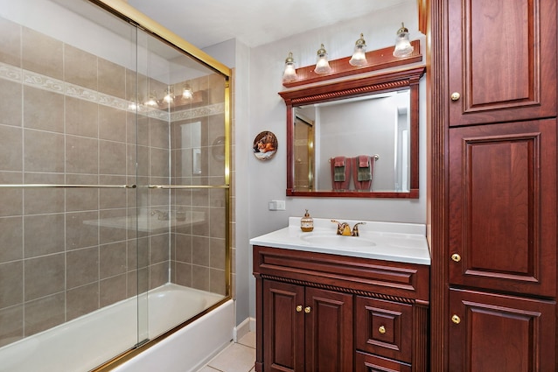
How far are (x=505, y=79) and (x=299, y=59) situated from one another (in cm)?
146

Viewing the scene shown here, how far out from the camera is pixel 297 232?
197 cm

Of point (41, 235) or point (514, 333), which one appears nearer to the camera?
point (514, 333)

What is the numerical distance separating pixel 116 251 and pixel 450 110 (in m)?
2.35

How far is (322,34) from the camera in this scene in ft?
6.77

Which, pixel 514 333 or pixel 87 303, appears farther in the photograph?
pixel 87 303

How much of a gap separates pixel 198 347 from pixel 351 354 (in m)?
1.08

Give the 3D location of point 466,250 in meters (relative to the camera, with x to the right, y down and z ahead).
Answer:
(0.80, 0.28, 1.11)

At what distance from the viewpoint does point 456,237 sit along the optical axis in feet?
3.71

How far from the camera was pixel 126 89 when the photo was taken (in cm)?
204

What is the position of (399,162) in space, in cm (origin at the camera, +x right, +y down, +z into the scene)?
(84, -16, 182)

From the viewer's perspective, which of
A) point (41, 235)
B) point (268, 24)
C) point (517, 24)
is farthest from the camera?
point (268, 24)

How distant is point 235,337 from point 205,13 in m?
2.51

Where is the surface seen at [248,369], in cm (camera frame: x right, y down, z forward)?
(-21, 126, 180)

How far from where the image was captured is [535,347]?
1007 millimetres

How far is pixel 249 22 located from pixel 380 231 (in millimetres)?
1828

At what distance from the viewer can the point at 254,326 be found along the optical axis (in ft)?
7.57

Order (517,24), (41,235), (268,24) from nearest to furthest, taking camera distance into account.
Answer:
(517,24) → (41,235) → (268,24)

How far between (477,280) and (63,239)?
7.89 feet

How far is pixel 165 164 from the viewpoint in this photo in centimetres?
221

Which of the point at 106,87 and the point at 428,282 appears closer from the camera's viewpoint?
the point at 428,282

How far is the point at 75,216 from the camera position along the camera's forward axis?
1830 mm

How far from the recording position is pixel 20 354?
1.50m
